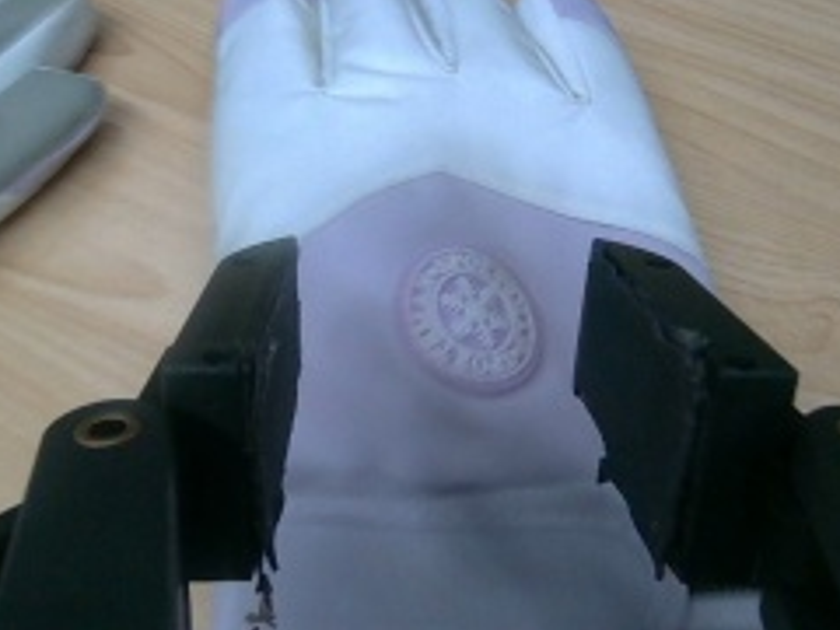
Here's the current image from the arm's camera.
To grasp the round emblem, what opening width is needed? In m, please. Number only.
0.025
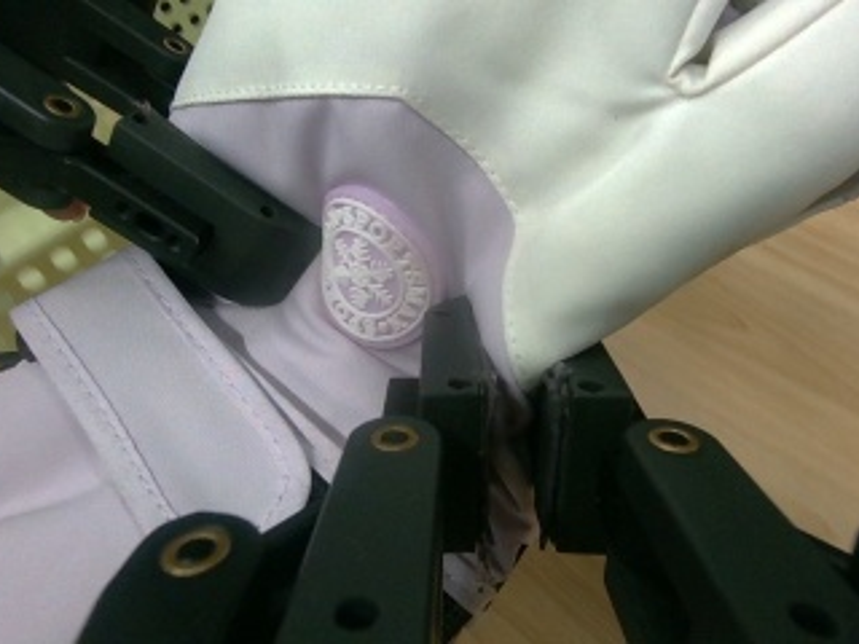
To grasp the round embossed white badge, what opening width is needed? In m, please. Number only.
0.020
